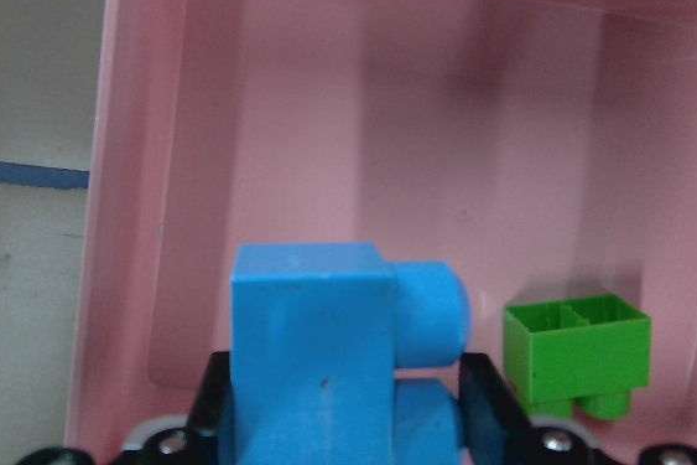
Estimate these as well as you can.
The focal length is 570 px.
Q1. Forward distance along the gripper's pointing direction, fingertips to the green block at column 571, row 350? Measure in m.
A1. ~0.122 metres

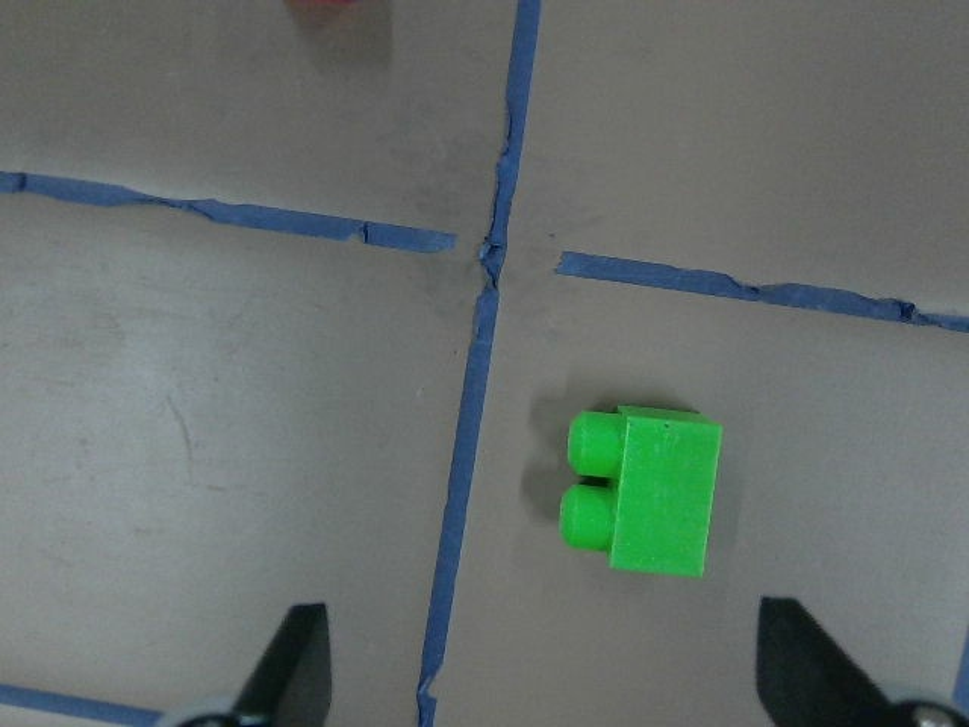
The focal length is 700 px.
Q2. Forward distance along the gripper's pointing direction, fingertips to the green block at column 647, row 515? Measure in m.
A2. ~0.119 metres

